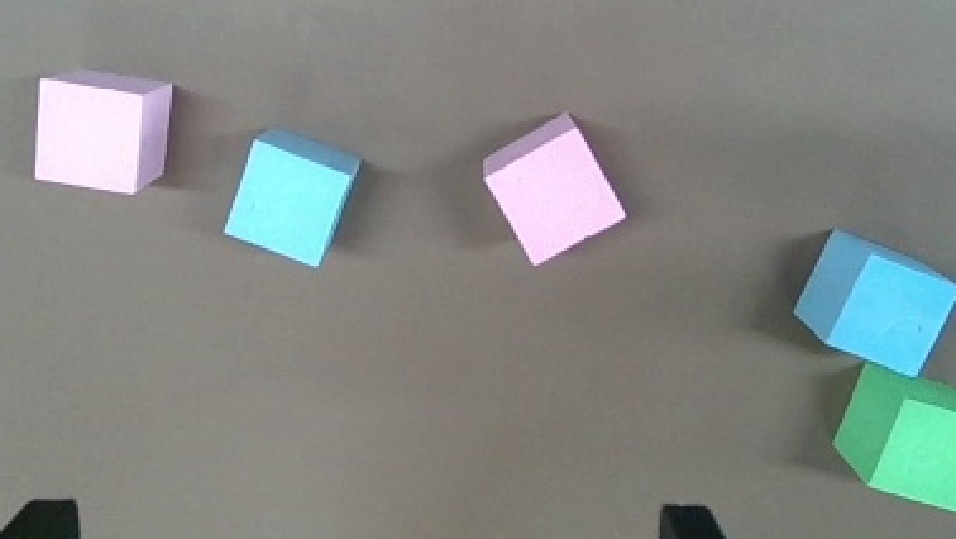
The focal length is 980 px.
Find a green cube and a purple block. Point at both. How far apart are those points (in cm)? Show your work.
Green cube: pixel (914, 433), depth ~ 58.7 cm
Purple block: pixel (104, 122), depth ~ 56.6 cm
Gap across the image ~ 51.4 cm
Depth gap = 58.7 - 56.6 = 2.1 cm
Straight-line distance = sqrt(gap across the image**2 + depth gap**2) = sqrt(51.4**2 + 2.1**2) = 51.4 cm
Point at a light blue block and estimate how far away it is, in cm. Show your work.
Pixel: (297, 185)
Edges: (243, 178), (340, 213)
Size in pixels = sqrt((340 - 243)**2 + (213 - 178)**2) = 103 px
Physical size ~ 6.0 cm
Distance from the camera = focal length * physical size / size in pixels = 980 * 6.0 / 103 = 57.1 cm
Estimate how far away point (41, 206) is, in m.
0.641
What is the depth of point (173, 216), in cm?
63.9
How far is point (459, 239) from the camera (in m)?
0.634
